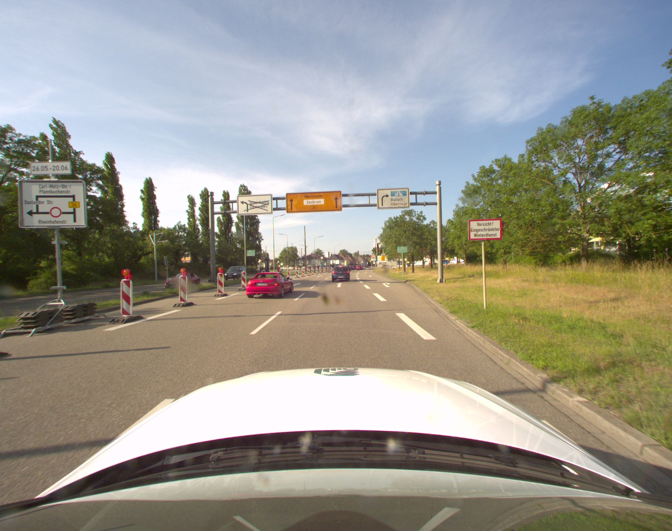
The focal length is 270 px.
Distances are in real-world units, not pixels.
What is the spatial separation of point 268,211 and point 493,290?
15.6 m

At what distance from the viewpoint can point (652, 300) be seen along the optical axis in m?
7.71

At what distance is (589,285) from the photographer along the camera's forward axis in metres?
11.4

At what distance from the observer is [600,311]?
24.1 feet

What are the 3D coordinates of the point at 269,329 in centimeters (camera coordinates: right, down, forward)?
(-159, 150, 648)

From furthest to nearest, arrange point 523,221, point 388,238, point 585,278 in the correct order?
point 388,238
point 523,221
point 585,278

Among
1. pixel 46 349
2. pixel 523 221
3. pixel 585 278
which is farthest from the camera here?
pixel 523 221

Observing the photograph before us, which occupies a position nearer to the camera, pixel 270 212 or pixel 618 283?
pixel 618 283

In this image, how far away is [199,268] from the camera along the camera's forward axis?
53.6m

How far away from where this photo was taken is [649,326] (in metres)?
5.87

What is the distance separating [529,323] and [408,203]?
15.3m

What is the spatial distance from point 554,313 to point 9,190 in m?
38.3

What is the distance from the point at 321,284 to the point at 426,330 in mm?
16120

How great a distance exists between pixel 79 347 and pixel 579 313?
11559 millimetres

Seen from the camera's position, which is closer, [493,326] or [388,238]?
[493,326]

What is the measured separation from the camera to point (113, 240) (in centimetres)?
3982

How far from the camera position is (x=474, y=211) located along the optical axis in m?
26.4

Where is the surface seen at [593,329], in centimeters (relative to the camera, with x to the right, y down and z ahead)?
(517, 127, 555)

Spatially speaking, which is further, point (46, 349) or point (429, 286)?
point (429, 286)

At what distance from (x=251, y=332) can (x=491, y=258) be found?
61792mm

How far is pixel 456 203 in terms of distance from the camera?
2872 centimetres

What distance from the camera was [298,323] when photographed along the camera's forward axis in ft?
23.5

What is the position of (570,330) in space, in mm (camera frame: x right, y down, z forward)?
(4833, 1312, 5668)
